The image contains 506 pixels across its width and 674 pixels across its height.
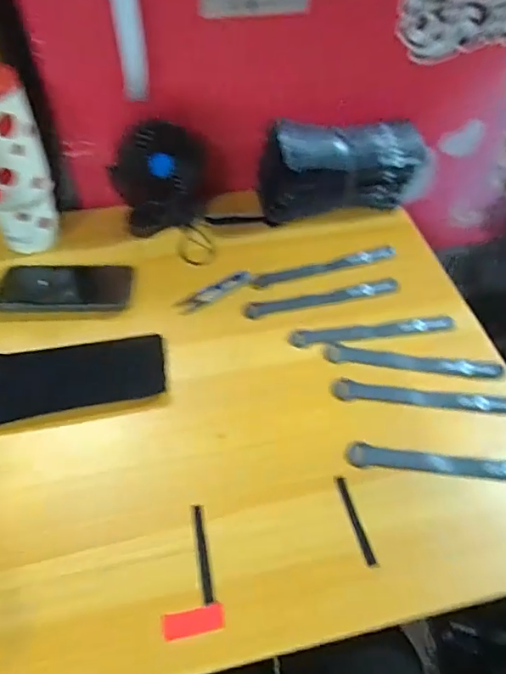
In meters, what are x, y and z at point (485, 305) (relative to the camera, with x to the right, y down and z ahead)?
(0.640, -0.088, 1.409)

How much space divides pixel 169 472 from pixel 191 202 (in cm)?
38.2

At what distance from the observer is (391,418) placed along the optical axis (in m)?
0.53

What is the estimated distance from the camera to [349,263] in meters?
0.68

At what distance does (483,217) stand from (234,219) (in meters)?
0.49

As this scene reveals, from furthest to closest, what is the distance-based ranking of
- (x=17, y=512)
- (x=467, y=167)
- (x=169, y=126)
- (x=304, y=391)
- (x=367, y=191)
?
(x=467, y=167)
(x=367, y=191)
(x=169, y=126)
(x=304, y=391)
(x=17, y=512)

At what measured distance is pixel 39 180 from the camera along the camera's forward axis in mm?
623

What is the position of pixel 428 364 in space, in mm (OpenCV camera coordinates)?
(202, 32, 590)

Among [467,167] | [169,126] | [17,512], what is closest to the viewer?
[17,512]

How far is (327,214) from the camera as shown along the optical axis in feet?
2.45

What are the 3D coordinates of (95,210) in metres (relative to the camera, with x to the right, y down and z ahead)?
(-0.228, -0.184, 0.740)

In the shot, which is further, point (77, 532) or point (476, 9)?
point (476, 9)

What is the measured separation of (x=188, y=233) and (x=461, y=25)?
446 millimetres

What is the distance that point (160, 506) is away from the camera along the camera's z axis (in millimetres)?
516

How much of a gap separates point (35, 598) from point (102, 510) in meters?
0.09

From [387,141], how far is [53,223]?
1.517ft

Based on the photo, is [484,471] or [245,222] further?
[245,222]

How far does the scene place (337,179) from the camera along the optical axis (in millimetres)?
701

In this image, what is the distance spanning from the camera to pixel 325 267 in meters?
0.68

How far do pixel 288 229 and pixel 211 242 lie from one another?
11.2 centimetres

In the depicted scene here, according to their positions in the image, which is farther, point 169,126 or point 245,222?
point 245,222

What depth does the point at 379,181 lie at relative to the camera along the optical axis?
71.3cm

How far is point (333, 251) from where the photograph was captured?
2.282ft
